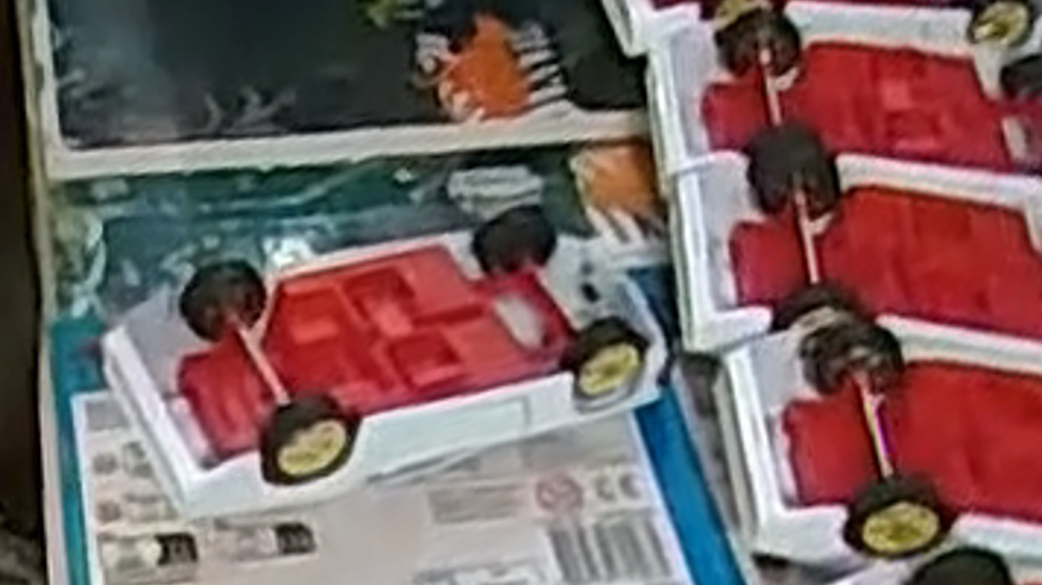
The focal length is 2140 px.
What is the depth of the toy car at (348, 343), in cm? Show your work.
Opposite edges: (129, 418), (627, 275)
Physical span: about 12.1 cm
Span in pixels = sqrt((627 - 129)^2 + (418 - 275)^2) = 518 px
Depth = focal length * physical span / span in pixels = 2140 * 12.1 / 518 = 50.0 cm
